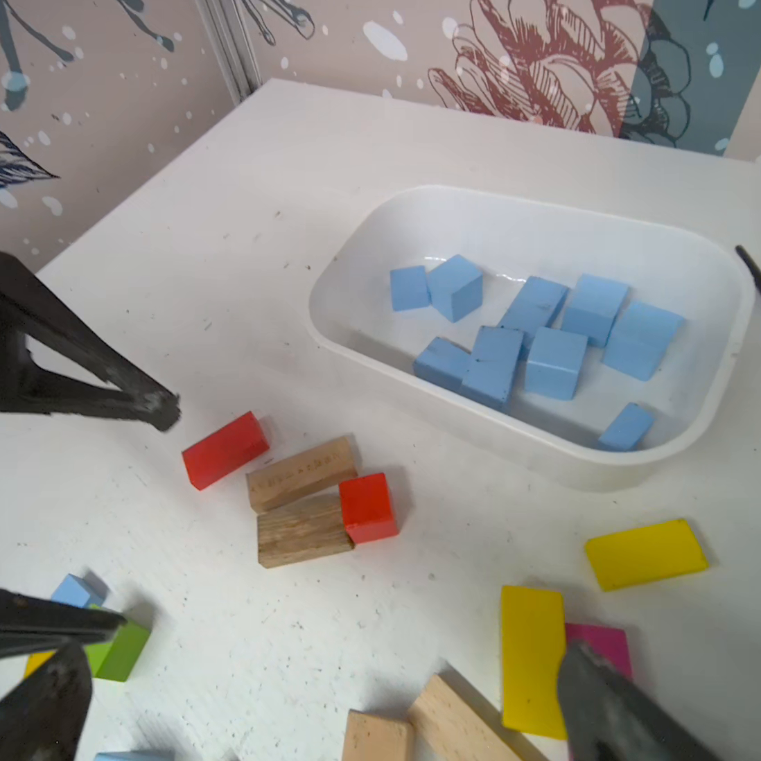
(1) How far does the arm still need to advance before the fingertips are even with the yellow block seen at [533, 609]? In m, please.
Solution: Looks like 0.100m.
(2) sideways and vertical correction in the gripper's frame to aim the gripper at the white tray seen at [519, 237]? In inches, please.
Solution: It's 5.6in right and 1.3in up.
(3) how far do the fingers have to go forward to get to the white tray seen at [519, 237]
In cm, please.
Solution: Around 29.9cm forward.
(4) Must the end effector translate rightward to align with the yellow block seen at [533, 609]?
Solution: yes
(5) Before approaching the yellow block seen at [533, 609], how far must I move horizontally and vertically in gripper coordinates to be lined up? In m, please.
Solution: The gripper should go 0.101m right and 0.101m down.
